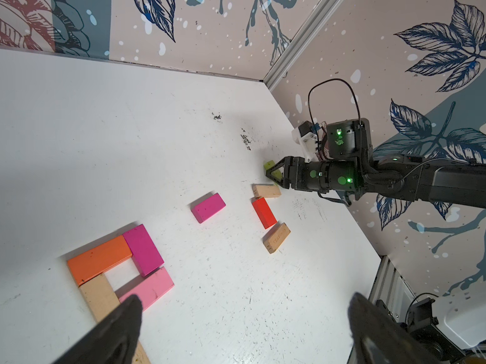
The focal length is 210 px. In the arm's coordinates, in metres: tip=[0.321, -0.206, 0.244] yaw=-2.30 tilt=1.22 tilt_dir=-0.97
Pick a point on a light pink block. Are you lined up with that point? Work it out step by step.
Light pink block: pixel (154, 286)
Going straight down, the gripper lands at: (134, 340)
Offset right in the image ≈ 0.004 m
Offset up in the image ≈ 0.052 m
Image right, in the arm's axes = (cos(yaw), sin(yaw)) = (cos(-2.30), sin(-2.30)) = (-0.666, -0.746)
Image up, in the arm's axes = (-sin(yaw), cos(yaw)) = (0.746, -0.666)
Move = offset right × image right + offset up × image up = 0.004 × (-0.666, -0.746) + 0.052 × (0.746, -0.666) = (0.036, -0.038) m
New position = tip + move = (0.321, -0.206) + (0.036, -0.038) = (0.357, -0.244) m
Length of the move = √(0.036² + (-0.038)²) = 0.052 m
Lined up (within 0.02 m)? 0.052 ≥ 0.02, so no
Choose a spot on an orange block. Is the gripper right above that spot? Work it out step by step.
Orange block: pixel (94, 262)
Going straight down, the gripper lands at: (134, 340)
Offset right in the image ≈ -0.069 m
Offset up in the image ≈ 0.067 m
Image right, in the arm's axes = (cos(yaw), sin(yaw)) = (cos(-2.30), sin(-2.30)) = (-0.666, -0.746)
Image up, in the arm's axes = (-sin(yaw), cos(yaw)) = (0.746, -0.666)
Move = offset right × image right + offset up × image up = -0.069 × (-0.666, -0.746) + 0.067 × (0.746, -0.666) = (0.096, 0.007) m
New position = tip + move = (0.321, -0.206) + (0.096, 0.007) = (0.417, -0.199) m
Length of the move = √(0.096² + 0.007²) = 0.096 m
Lined up (within 0.02 m)? 0.096 ≥ 0.02, so no
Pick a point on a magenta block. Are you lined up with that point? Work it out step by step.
Magenta block: pixel (148, 260)
Going straight down, the gripper lands at: (134, 340)
Offset right in the image ≈ -0.011 m (measured parallel to the ground, though from here the point appears right of the landing spot)
Offset up in the image ≈ 0.080 m
Image right, in the arm's axes = (cos(yaw), sin(yaw)) = (cos(-2.30), sin(-2.30)) = (-0.666, -0.746)
Image up, in the arm's axes = (-sin(yaw), cos(yaw)) = (0.746, -0.666)
Move = offset right × image right + offset up × image up = -0.011 × (-0.666, -0.746) + 0.080 × (0.746, -0.666) = (0.067, -0.045) m
New position = tip + move = (0.321, -0.206) + (0.067, -0.045) = (0.388, -0.251) m
Length of the move = √(0.067² + (-0.045)²) = 0.081 m
Lined up (within 0.02 m)? 0.081 ≥ 0.02, so no
